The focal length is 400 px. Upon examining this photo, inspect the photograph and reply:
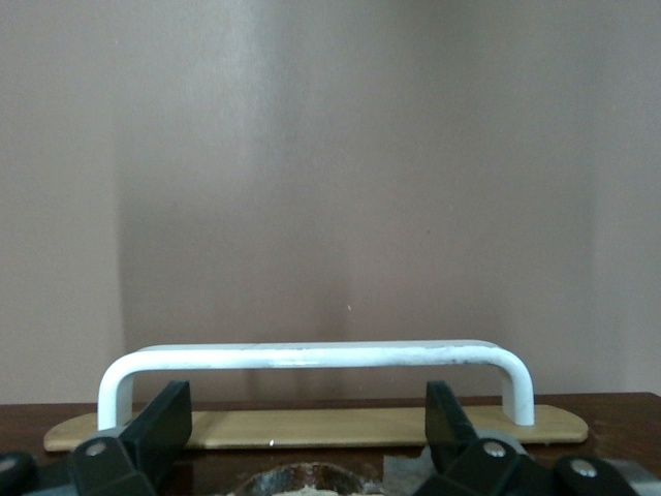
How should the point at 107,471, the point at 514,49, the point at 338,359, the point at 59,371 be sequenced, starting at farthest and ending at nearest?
the point at 59,371
the point at 514,49
the point at 338,359
the point at 107,471

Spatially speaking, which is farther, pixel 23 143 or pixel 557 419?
pixel 23 143

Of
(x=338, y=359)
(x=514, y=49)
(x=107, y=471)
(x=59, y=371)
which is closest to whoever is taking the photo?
(x=107, y=471)

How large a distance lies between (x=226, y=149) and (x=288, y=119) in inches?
1.95

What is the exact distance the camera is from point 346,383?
300mm

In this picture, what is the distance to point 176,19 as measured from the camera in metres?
0.280

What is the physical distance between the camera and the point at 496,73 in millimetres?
282

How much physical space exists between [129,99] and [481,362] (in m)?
0.286

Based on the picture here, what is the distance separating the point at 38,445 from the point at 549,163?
33.4cm

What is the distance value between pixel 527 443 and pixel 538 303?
16.7cm

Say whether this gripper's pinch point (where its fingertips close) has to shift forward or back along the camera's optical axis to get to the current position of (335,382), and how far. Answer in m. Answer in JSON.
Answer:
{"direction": "forward", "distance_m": 0.136}

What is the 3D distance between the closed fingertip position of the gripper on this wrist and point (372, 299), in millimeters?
139

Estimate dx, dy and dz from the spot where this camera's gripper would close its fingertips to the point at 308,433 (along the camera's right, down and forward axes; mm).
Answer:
(1, 6, -15)

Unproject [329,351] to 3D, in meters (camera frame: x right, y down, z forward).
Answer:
(-0.001, 0.037, 0.150)

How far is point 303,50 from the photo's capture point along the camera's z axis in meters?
0.281

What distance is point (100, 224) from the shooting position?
29.2 cm

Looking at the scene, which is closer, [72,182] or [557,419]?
[557,419]

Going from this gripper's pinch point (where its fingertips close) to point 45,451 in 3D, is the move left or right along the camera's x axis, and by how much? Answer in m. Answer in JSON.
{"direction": "left", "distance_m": 0.104}

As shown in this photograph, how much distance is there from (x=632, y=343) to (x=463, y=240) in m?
0.151

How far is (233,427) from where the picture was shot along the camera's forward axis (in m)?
0.155

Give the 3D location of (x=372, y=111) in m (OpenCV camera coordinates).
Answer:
(0.027, -0.101, 0.284)

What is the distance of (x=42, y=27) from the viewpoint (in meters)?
0.281

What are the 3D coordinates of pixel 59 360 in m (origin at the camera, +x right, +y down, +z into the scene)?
(-0.208, 0.081, 0.300)

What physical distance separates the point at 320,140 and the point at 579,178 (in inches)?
7.44

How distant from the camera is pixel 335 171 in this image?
288 millimetres

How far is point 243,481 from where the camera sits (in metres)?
0.133

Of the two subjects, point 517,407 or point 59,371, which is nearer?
point 517,407
